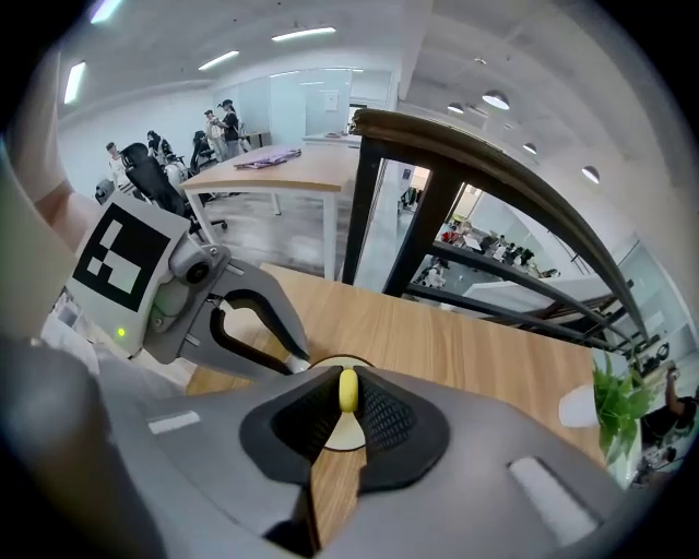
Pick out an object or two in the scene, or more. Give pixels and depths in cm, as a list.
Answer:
- yellow brush [348, 387]: 8.5 cm

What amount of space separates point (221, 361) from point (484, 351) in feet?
1.266

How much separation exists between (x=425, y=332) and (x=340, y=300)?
15.6 cm

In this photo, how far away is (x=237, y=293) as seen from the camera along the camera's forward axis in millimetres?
129

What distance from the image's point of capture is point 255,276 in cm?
13.4

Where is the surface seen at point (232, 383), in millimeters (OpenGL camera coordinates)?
(-162, -140, -181)

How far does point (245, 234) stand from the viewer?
1.609 metres

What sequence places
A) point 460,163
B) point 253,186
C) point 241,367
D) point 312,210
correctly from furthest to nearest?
1. point 312,210
2. point 253,186
3. point 460,163
4. point 241,367

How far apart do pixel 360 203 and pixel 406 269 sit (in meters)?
0.216

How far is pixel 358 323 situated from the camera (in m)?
0.261

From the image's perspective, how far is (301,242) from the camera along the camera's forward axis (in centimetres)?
157.7

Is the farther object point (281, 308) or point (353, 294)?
point (353, 294)

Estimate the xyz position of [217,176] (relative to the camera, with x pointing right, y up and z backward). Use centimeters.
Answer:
(-69.1, 56.8, -64.9)

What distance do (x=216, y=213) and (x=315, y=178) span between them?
2.194 m

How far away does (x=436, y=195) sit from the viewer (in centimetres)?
27.5

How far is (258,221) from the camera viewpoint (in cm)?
176.4

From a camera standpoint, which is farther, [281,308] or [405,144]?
[405,144]

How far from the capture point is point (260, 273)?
13.8 centimetres
